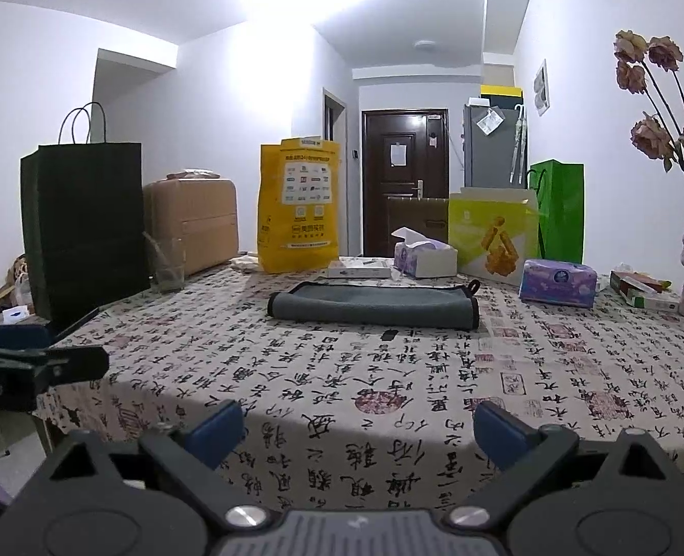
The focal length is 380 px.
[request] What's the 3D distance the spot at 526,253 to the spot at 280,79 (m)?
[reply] 2.99 metres
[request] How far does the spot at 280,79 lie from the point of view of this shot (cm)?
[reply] 298 centimetres
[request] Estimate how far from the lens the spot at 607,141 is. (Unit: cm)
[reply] 114 centimetres
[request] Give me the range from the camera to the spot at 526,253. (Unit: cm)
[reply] 68 centimetres
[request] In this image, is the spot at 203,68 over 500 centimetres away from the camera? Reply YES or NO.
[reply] NO
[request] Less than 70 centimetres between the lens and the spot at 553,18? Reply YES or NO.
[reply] NO
